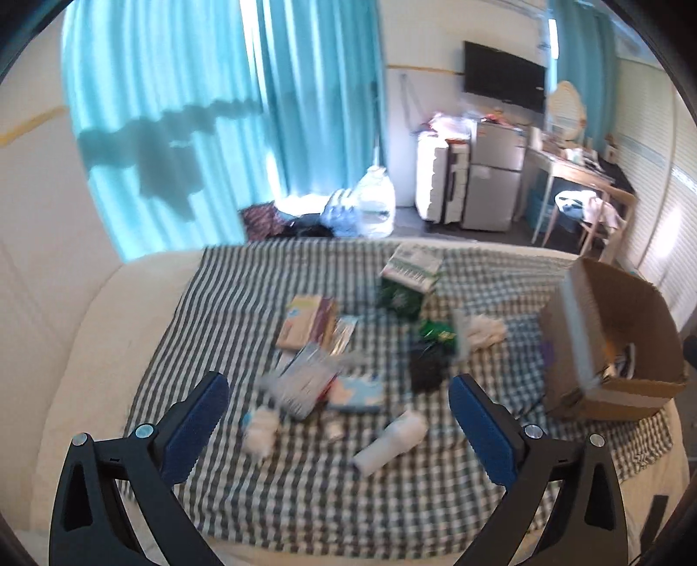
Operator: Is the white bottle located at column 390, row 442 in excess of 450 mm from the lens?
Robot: No.
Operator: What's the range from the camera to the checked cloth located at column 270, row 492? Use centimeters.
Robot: 26.1 cm.
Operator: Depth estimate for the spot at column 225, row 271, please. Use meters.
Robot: 0.562 m.
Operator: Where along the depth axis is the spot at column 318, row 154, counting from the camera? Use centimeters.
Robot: 192.4 cm.
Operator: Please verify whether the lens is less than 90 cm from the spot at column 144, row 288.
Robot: Yes.
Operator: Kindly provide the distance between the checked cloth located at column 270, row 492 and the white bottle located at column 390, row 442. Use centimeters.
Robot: 16.2 cm.
